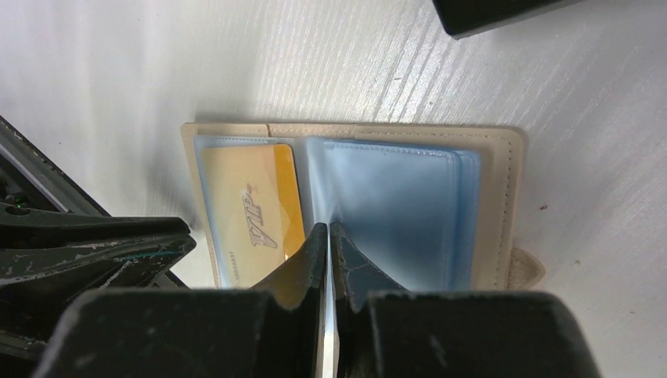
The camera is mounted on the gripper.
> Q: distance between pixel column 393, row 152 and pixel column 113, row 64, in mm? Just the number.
188
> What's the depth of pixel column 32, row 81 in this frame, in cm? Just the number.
27.1
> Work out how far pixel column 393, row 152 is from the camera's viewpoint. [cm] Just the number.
12.7
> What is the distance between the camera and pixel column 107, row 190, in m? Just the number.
0.259
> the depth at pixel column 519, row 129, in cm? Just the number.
10.7
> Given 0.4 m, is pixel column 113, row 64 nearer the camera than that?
yes
